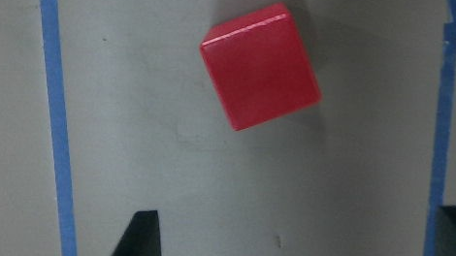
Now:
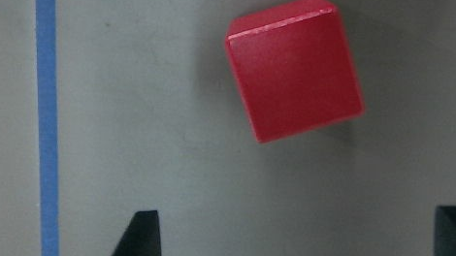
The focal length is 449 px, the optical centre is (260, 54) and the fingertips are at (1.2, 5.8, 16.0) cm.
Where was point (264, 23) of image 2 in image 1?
[232, 30]
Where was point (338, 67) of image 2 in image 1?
[294, 62]
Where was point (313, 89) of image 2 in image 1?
[275, 82]
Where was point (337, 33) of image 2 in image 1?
[292, 34]
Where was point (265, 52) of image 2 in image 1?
[233, 54]
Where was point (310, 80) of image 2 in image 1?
[272, 75]
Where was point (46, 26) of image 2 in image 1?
[52, 44]
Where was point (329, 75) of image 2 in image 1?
[289, 70]
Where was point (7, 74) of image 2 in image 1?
[21, 86]
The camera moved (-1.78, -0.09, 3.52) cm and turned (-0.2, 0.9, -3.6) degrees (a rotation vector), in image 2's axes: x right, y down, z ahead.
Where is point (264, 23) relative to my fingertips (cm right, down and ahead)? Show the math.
Same point in image 1: (232, 30)
Lens distortion: small
Without the rotation = (232, 30) rotated by (0.2, -0.9, 3.6) degrees = (227, 26)
Parallax in x = 227 − 264 = -37 px
Pixels from centre = 227 − 260 = -33 px
Depth = (focal length × move right − pixels from centre × move ahead) ÷ parallax = (449 × (-1.78) − (-33) × 3.52) ÷ (-37) = (-799.22 − (-116.16)) ÷ (-37) = -683.06 ÷ (-37) = 18.5 cm
Right of the camera = (x − centre x) × depth ÷ focal length = (264 − 260) × 18.5 ÷ 449 = 0.2 cm
Down from the camera = (y − centre y) × depth ÷ focal length = (23 − 54) × 18.5 ÷ 449 = -1.3 cm
From the fingertips = (right, down, depth) − fingertips = (0.2, -1.3, 18.5) − (1.2, 5.8, 16.0) = (-1.0, -7.1, 2.5) cm
Is that point where the fingertips would close? no
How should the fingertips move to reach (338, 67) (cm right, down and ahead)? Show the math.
Same point in image 1: (294, 62)
Lens distortion: small
Without the rotation = (294, 62) rotated by (0.2, -0.9, 3.6) degrees = (286, 62)
Parallax in x = 286 − 338 = -52 px
Pixels from centre = 286 − 260 = 26 px
Depth = (focal length × move right − pixels from centre × move ahead) ÷ parallax = (449 × (-1.78) − 26 × 3.52) ÷ (-52) = (-799.22 − 91.52) ÷ (-52) = -890.74 ÷ (-52) = 17.1 cm
Right of the camera = (x − centre x) × depth ÷ focal length = (338 − 260) × 17.1 ÷ 449 = 3.0 cm
Down from the camera = (y − centre y) × depth ÷ focal length = (67 − 54) × 17.1 ÷ 449 = 0.5 cm
From the fingertips = (right, down, depth) − fingertips = (3.0, 0.5, 17.1) − (1.2, 5.8, 16.0) = (1.8, -5.3, 1.1) cm
Is that point where the fingertips would close? no
